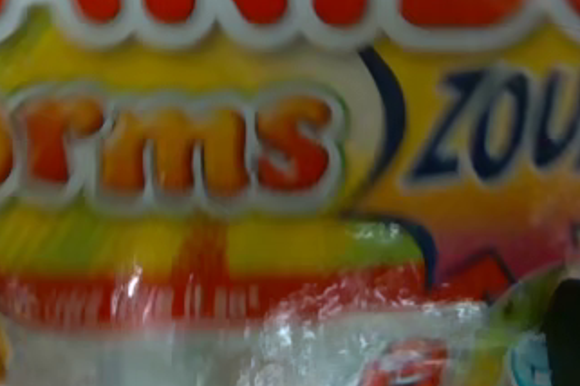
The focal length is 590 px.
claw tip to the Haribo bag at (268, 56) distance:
1.9in
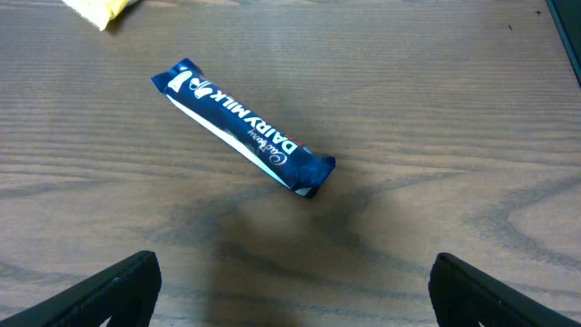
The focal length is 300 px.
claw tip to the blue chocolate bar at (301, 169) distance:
4.0in
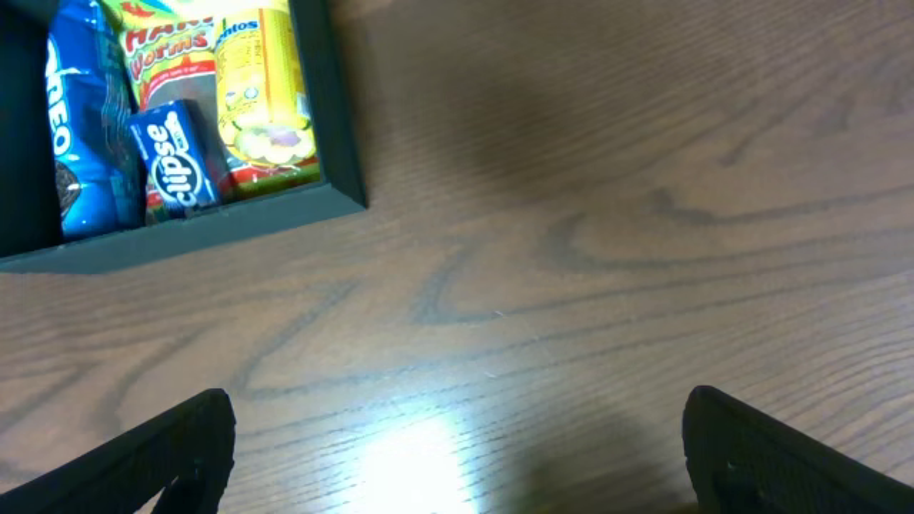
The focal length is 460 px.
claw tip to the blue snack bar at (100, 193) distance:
12.0in
